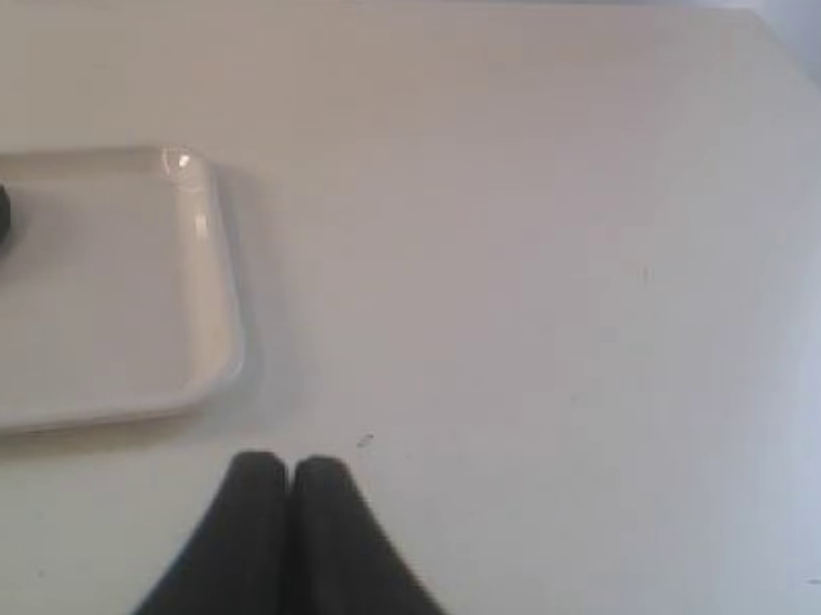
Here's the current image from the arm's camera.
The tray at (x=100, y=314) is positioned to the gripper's left.
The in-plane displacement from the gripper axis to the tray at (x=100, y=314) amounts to 7.3 centimeters left and 10.0 centimeters down.
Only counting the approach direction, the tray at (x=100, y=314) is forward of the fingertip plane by 28.2 centimeters.
